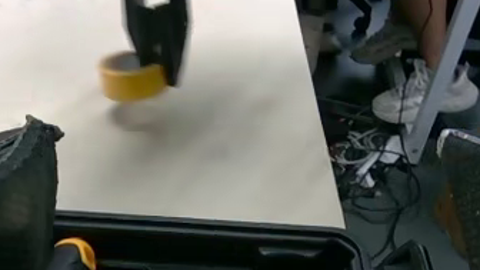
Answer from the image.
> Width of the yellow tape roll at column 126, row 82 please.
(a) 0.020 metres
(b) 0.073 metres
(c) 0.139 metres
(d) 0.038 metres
(d)
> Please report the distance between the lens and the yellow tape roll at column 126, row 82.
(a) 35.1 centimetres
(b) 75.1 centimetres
(a)
